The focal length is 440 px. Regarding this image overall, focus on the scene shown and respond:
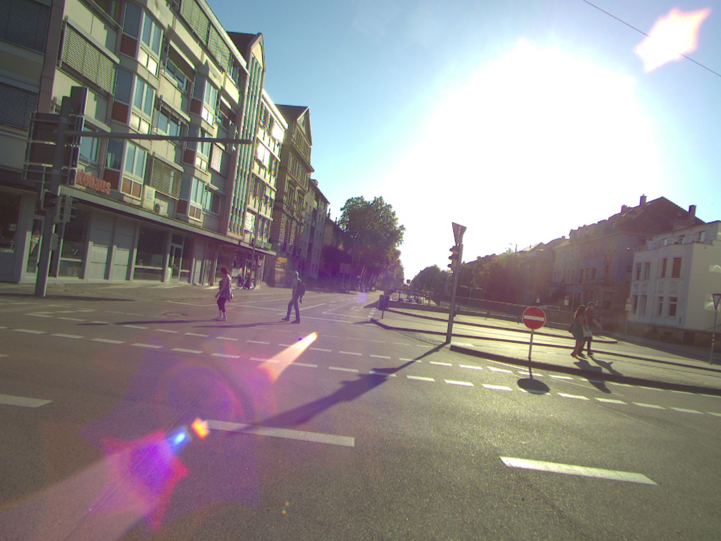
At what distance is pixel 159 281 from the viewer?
26502 millimetres

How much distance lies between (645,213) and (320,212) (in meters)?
50.4

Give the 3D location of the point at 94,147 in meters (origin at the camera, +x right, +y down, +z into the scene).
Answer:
(-11.92, -5.29, 20.54)

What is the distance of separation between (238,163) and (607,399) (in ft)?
104

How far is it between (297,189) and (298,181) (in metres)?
0.90

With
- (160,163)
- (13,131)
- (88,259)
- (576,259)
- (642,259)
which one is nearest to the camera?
(13,131)

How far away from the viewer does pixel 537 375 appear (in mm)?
9827

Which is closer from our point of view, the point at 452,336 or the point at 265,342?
the point at 265,342

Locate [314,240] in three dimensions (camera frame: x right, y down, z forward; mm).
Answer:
(-7974, -4943, 77691)

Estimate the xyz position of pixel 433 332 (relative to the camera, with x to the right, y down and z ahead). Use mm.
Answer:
(2935, 2430, 17763)

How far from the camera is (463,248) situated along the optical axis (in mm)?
14512

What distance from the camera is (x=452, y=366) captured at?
9753 millimetres

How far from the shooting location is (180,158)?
2716cm

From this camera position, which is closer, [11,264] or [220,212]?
[11,264]

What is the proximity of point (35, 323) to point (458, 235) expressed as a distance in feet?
38.3

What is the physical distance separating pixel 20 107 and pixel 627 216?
6711 cm

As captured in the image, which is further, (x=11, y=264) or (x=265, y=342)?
(x=11, y=264)

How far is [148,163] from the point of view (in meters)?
23.9

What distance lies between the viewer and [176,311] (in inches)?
587

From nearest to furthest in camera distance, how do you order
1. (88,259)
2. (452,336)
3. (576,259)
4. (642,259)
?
(452,336)
(88,259)
(642,259)
(576,259)

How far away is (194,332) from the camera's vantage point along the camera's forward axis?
34.0ft

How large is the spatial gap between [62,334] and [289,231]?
1868 inches

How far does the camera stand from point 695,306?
39977 millimetres
